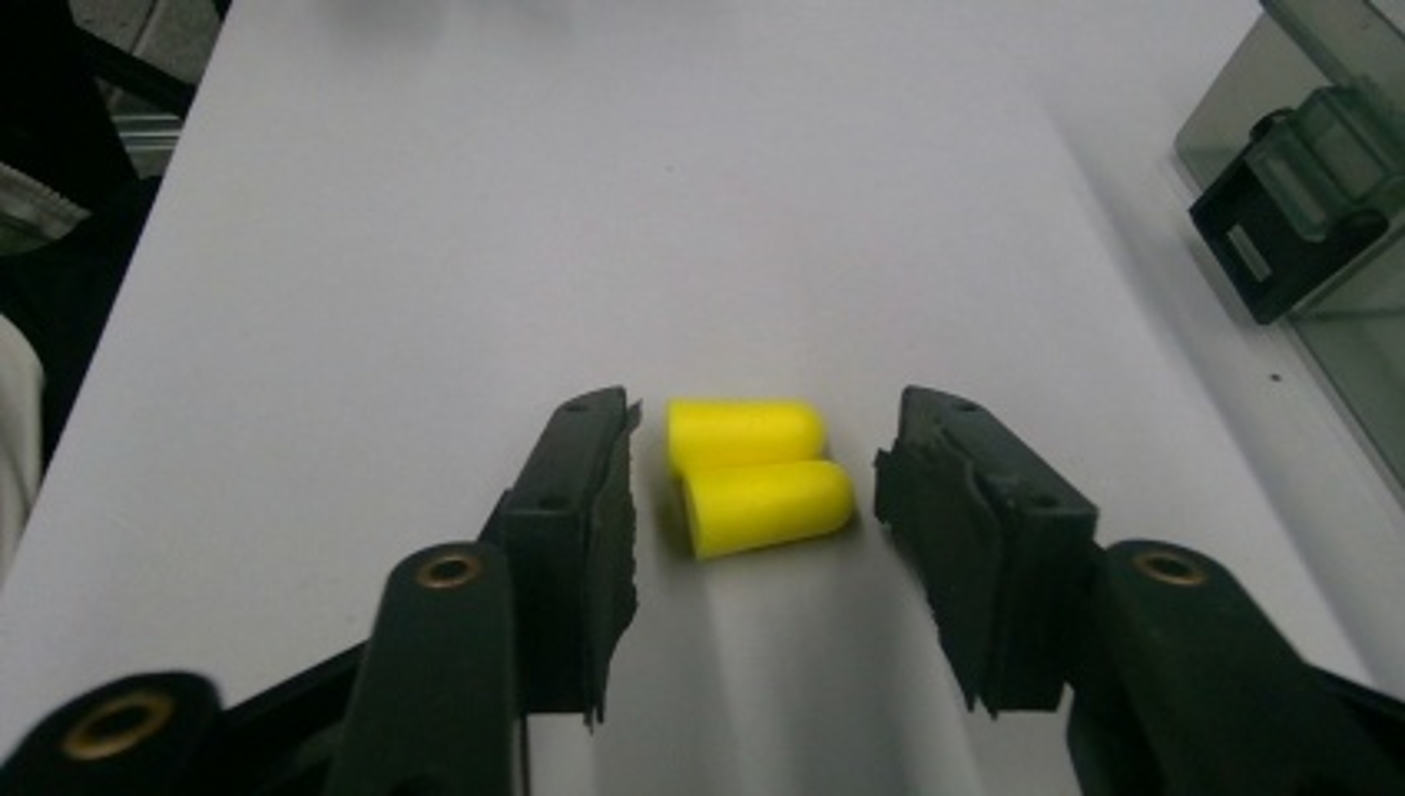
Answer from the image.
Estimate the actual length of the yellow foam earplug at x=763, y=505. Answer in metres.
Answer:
0.024 m
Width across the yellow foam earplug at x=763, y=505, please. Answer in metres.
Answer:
0.011 m
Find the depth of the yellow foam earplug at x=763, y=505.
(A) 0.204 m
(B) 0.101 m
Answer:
B
